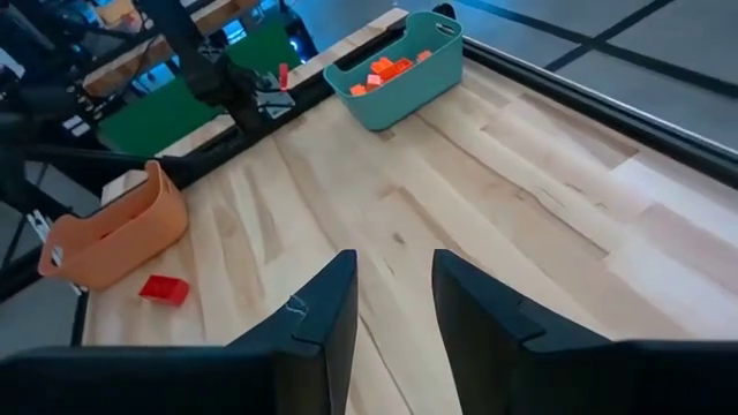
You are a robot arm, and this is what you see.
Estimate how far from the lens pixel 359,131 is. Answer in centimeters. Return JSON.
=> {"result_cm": 60.3}
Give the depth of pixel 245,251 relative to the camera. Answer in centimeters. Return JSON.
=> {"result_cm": 52.3}
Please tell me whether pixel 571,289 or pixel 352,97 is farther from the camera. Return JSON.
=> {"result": "pixel 352,97"}
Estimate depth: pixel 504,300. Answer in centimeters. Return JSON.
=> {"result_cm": 7.4}
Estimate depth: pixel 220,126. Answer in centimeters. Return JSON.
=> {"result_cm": 77.8}
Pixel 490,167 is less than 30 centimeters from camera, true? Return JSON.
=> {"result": false}
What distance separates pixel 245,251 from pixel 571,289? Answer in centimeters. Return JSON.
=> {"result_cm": 40.1}
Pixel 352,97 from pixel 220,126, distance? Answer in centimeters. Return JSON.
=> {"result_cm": 37.8}
